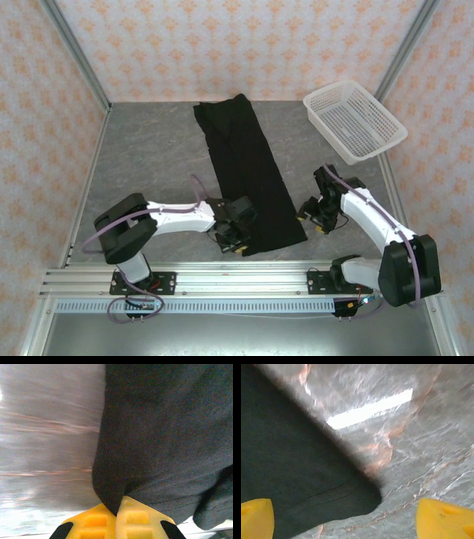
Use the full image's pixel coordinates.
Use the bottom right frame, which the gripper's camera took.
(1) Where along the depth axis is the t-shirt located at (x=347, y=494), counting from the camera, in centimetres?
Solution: 15.5
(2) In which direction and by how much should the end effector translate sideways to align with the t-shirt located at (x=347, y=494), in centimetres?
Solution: right 0.2
